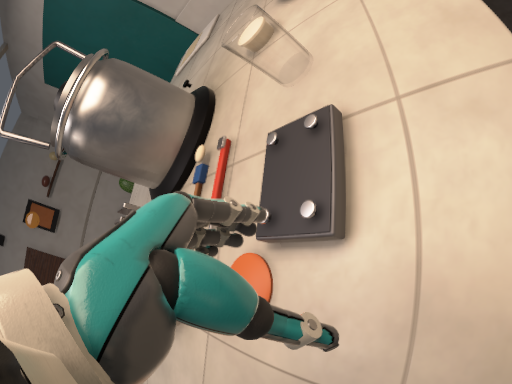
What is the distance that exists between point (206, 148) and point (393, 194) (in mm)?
527

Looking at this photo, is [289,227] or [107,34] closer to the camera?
[289,227]

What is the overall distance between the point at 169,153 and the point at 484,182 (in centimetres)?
71.4

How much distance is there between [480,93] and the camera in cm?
16.3

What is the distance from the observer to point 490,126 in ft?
0.500

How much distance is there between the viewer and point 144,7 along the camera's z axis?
1.494 m

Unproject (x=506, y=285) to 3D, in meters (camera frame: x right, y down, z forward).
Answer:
(0.211, 0.079, 0.111)

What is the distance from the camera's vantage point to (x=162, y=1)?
1487 millimetres

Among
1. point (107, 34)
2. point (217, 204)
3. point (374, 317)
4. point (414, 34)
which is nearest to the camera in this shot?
point (217, 204)

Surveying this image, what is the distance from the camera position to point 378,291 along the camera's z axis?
0.208 m

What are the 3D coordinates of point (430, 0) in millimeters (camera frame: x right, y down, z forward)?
(277, -304, 220)

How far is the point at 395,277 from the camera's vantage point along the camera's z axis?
20.0 cm

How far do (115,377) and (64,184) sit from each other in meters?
5.076

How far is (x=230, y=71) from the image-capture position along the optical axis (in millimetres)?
727

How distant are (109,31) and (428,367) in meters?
2.848

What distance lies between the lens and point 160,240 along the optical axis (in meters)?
0.059

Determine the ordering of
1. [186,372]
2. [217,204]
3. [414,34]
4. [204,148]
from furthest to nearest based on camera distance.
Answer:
1. [204,148]
2. [186,372]
3. [414,34]
4. [217,204]

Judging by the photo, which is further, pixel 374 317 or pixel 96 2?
pixel 96 2

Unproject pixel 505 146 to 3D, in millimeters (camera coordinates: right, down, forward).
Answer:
(239, -44, 137)

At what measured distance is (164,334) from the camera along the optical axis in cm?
4.5

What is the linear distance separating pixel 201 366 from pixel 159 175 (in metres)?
0.554

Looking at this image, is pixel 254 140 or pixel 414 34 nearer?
pixel 414 34

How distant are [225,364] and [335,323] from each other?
229 millimetres
